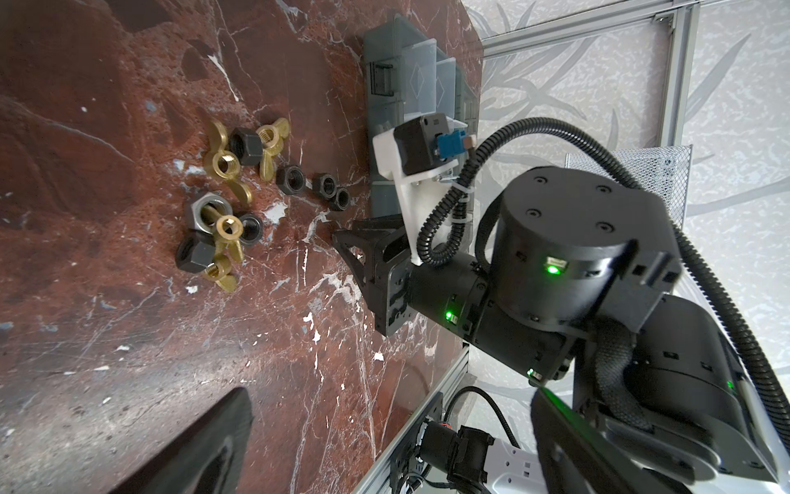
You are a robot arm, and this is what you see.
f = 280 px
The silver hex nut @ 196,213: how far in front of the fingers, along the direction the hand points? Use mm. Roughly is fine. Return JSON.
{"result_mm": 95}
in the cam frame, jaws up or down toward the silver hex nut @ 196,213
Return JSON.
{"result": "up"}
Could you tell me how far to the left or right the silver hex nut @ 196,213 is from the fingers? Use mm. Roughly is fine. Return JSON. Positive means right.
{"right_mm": -118}
